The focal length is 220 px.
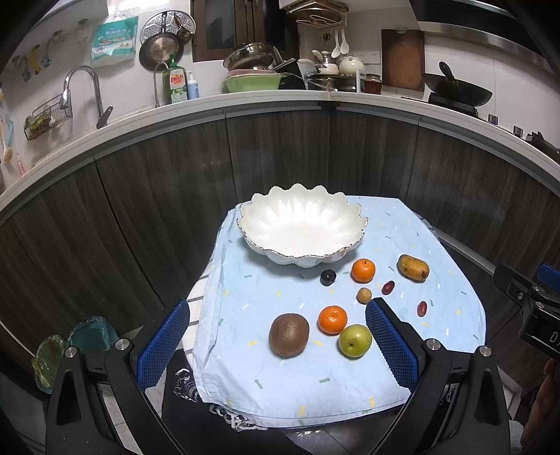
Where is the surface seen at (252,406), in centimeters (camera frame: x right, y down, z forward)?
(-3.3, 21.6, 21.2)

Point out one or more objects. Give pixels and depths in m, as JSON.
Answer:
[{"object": "mango", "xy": [413, 267], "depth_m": 0.357}, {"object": "kiwi", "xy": [289, 334], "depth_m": 0.262}, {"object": "white scalloped bowl", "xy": [303, 224], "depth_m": 0.539}, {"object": "dark plum", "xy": [328, 277], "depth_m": 0.377}, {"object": "green apple", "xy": [354, 340], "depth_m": 0.250}, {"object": "white counter", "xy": [280, 96], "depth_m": 0.593}]

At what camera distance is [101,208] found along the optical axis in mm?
453

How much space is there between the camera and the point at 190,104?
0.458 metres

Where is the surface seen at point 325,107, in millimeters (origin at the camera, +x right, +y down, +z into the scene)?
(191, -522, 734)

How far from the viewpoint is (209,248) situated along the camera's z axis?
74.7cm

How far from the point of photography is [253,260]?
0.445m

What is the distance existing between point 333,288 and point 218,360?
0.235 metres

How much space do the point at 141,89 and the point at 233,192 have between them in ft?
2.310

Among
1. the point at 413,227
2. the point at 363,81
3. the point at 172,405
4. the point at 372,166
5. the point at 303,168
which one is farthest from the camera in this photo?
the point at 363,81

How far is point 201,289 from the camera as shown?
15.28 inches

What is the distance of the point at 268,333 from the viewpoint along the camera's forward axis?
310mm

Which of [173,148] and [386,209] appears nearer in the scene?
[173,148]

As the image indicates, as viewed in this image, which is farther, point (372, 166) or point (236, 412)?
point (372, 166)

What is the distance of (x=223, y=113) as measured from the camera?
0.544 meters

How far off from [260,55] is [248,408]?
1.217 m

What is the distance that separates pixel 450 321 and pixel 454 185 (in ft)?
1.389

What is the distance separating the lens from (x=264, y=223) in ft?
1.724
